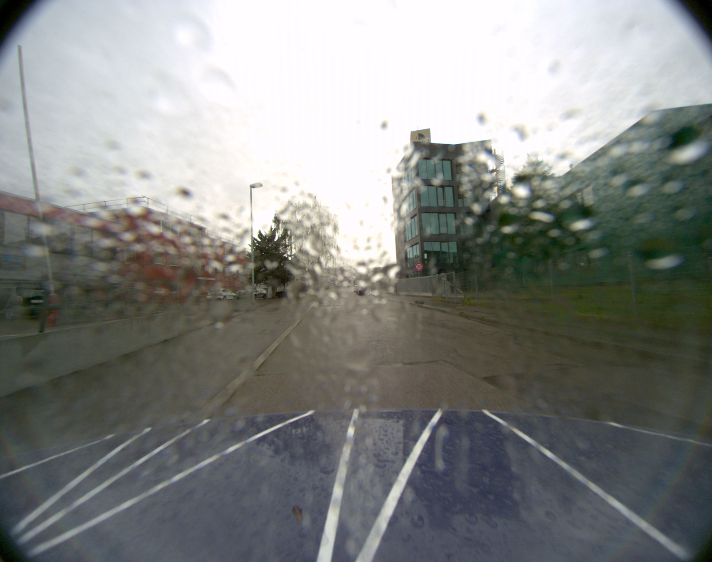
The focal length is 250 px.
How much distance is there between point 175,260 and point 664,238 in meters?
37.5

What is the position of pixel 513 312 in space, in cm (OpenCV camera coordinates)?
(720, 134, 1150)

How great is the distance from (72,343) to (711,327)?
514 inches

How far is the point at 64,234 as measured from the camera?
1857 cm

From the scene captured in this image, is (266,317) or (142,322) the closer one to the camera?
(142,322)

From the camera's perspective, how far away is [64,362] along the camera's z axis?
4285 millimetres

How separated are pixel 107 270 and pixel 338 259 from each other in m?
21.3

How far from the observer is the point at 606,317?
8.35 meters

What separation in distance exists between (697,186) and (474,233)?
24.7 m

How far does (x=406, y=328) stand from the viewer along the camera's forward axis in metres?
9.56

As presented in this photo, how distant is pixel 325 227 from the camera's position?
3199cm

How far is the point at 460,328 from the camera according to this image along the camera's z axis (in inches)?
361

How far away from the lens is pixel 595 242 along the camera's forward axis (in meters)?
15.7

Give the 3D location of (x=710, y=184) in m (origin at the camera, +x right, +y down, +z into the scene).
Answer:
(16.11, -4.50, 11.39)

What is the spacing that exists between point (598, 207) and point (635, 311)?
1066 cm

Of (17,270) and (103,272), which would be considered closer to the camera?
(17,270)

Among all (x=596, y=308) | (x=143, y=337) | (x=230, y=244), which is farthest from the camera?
(x=230, y=244)

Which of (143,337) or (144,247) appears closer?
(143,337)

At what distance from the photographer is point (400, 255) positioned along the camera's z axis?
42.7 m

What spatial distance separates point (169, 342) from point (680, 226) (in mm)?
21178

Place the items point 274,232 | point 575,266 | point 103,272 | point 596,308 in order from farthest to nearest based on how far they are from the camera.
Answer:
point 274,232, point 103,272, point 596,308, point 575,266

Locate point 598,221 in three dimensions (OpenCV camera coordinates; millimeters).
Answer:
(14866, -3847, 15386)

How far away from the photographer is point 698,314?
671 cm
